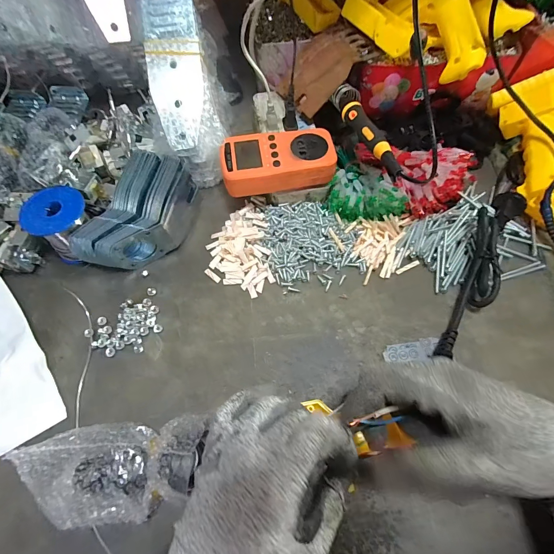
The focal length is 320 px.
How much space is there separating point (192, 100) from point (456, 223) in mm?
331

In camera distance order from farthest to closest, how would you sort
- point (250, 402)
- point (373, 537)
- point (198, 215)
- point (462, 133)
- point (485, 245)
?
point (462, 133), point (198, 215), point (485, 245), point (373, 537), point (250, 402)

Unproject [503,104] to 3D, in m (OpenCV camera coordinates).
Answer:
(0.308, -0.234, 0.431)

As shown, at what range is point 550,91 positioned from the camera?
400 mm

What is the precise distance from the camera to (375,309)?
1.122 feet

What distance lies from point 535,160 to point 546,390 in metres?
0.262

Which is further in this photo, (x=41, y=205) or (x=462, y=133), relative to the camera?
(x=462, y=133)

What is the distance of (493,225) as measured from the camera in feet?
1.066

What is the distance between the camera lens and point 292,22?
1.543 ft

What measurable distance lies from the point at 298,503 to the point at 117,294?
0.284 meters

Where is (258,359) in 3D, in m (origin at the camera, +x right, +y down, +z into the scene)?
(-0.018, 0.084, 0.321)

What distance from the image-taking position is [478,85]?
16.84 inches

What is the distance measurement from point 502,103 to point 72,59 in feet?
1.992

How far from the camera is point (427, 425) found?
8.30 inches

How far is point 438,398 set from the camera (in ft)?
0.600

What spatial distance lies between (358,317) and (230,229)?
0.580ft

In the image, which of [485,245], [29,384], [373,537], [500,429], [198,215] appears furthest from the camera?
[198,215]

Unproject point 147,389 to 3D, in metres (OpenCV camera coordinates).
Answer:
(-0.126, 0.109, 0.307)

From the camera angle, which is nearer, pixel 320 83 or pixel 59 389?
pixel 59 389

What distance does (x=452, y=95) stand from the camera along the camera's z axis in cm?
43.3

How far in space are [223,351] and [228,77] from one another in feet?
1.375

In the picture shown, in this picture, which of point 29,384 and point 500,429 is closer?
point 500,429

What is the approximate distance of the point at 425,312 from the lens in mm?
340
